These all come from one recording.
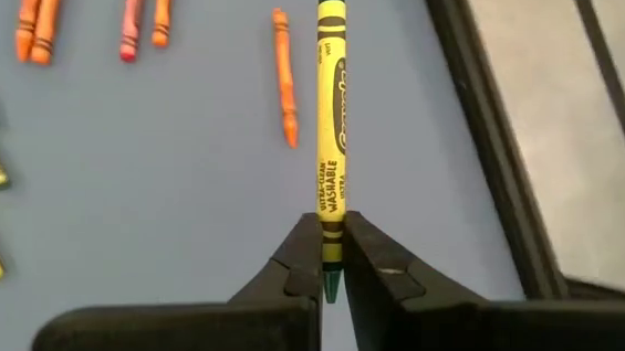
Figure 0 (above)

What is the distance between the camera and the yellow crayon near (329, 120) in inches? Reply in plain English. The yellow crayon near (329, 120) has a depth from the camera of 4.0in.
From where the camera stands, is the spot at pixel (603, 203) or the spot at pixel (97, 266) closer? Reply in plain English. Of the spot at pixel (603, 203) and the spot at pixel (97, 266), the one in front from the camera's view is the spot at pixel (97, 266).
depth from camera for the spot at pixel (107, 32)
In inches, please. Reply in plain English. The camera is separated from the spot at pixel (107, 32) by 8.9in.
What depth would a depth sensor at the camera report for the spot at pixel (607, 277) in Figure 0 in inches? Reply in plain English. The depth of the spot at pixel (607, 277) in Figure 0 is 51.9in.
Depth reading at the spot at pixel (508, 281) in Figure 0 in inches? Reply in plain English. From the lens, the spot at pixel (508, 281) in Figure 0 is about 10.9in away.
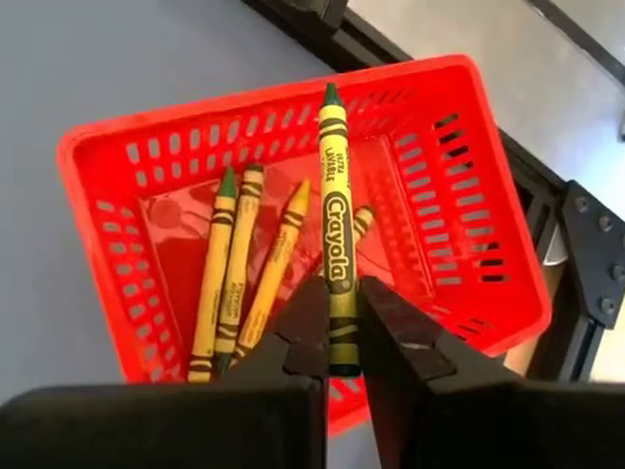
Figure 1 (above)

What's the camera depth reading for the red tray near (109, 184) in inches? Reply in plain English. In this image, the depth of the red tray near (109, 184) is roughly 5.7in.
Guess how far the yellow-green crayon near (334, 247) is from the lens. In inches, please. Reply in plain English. Measured from the camera, the yellow-green crayon near (334, 247) is 4.1in away.
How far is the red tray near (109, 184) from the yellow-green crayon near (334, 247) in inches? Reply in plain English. Going straight from the red tray near (109, 184) to the yellow-green crayon near (334, 247) covers 3.4in.
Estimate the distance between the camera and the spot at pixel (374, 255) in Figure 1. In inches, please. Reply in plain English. From where the picture was taken, the spot at pixel (374, 255) in Figure 1 is about 8.1in away.
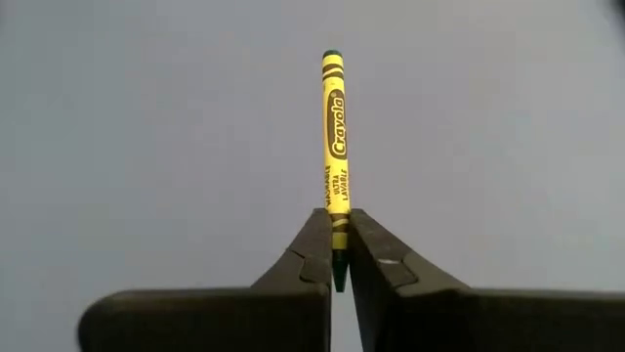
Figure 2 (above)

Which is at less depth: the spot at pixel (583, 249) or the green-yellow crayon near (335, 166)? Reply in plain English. Comparing how far the spot at pixel (583, 249) and the green-yellow crayon near (335, 166) are from the camera, the nearer is the green-yellow crayon near (335, 166).
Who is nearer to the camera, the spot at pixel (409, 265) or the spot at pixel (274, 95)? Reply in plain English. The spot at pixel (409, 265) and the spot at pixel (274, 95) differ in depth, and the closer of them is the spot at pixel (409, 265).
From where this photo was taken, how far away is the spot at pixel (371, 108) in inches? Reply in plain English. The depth of the spot at pixel (371, 108) is 9.8in.
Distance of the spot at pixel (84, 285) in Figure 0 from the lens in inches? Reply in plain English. The image puts the spot at pixel (84, 285) in Figure 0 at a depth of 8.4in.
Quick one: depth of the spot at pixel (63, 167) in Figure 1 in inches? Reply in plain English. The depth of the spot at pixel (63, 167) in Figure 1 is 4.6in.
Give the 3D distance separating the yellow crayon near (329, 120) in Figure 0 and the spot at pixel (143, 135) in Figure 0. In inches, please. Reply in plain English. The yellow crayon near (329, 120) in Figure 0 and the spot at pixel (143, 135) in Figure 0 are 6.7in apart.
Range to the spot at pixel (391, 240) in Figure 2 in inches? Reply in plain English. The distance between the lens and the spot at pixel (391, 240) in Figure 2 is 3.1in.
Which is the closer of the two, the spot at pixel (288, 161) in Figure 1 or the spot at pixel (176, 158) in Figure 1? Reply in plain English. Weighing the spot at pixel (288, 161) in Figure 1 against the spot at pixel (176, 158) in Figure 1 for camera distance, the nearer is the spot at pixel (176, 158) in Figure 1.
